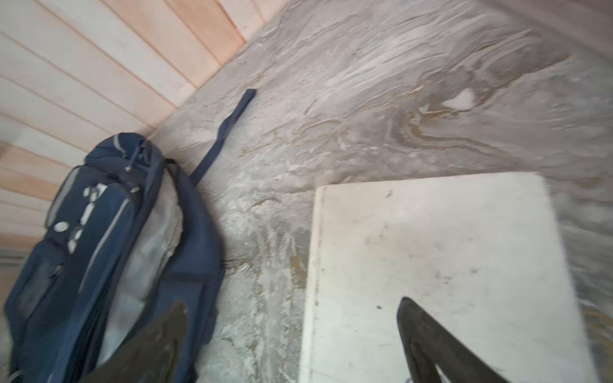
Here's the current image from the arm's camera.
[request] How far to the side of the end effector does the bag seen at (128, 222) lie in cm? Answer in JSON. Positive means left.
[reply] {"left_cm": 17.4}
[request] How far is the bag beyond where the jaws currently end, along the gripper axis in cm? Answer in JSON.
[reply] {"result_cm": 13.2}
